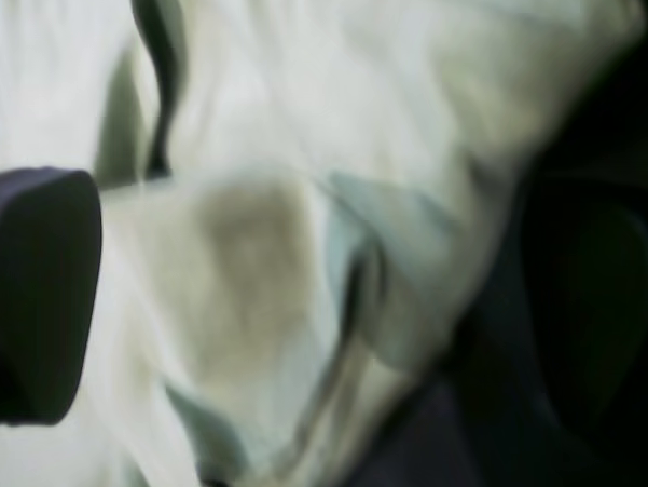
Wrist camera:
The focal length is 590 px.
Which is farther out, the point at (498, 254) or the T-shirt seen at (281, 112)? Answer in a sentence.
When the point at (498, 254) and the T-shirt seen at (281, 112) are compared by camera distance, the farther is the T-shirt seen at (281, 112).
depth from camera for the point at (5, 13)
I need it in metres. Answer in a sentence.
The point at (5, 13) has a depth from the camera of 0.252 m.
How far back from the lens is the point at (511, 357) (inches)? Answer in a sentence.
Measured from the camera, the point at (511, 357) is 4.4 in away.
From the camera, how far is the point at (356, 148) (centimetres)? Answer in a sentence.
Along the camera's viewing axis, the point at (356, 148) is 12.2 cm out.
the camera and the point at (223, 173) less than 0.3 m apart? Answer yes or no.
Yes
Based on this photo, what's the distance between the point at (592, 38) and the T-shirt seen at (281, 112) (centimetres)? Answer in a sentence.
The Euclidean distance from the point at (592, 38) to the T-shirt seen at (281, 112) measures 6.6 cm.
